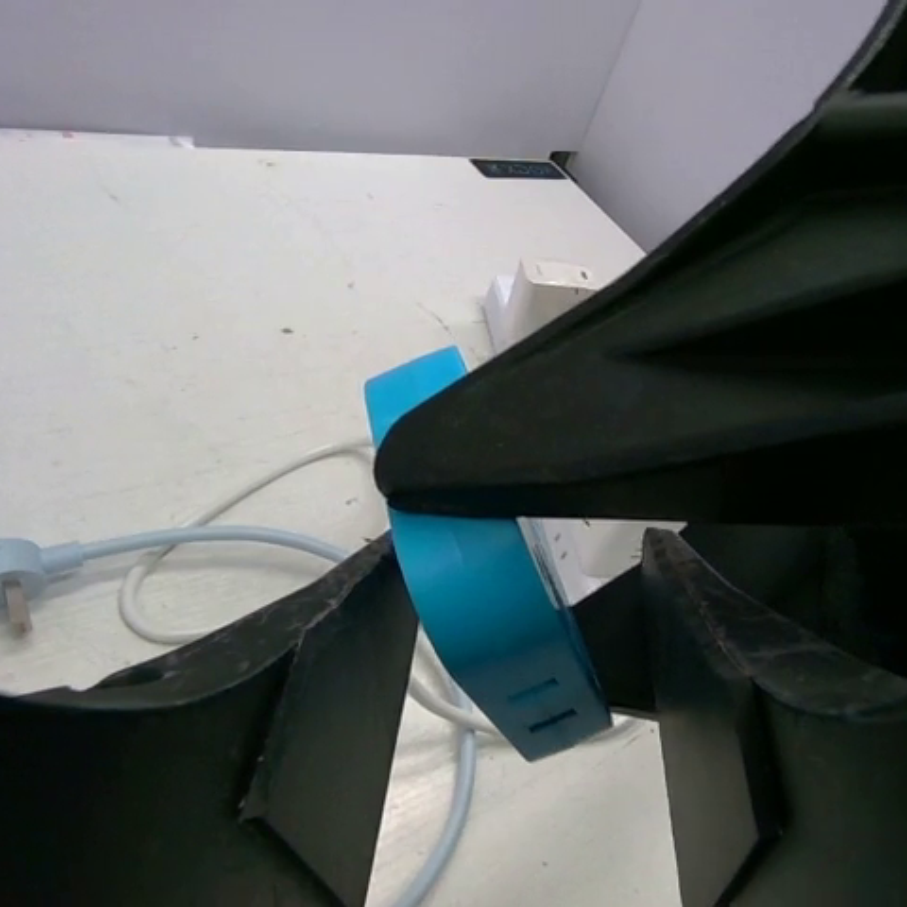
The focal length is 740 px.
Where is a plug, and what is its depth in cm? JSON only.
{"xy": [10, 571], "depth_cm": 28.7}
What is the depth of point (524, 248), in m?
0.660
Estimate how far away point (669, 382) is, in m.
0.091
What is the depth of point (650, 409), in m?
0.089
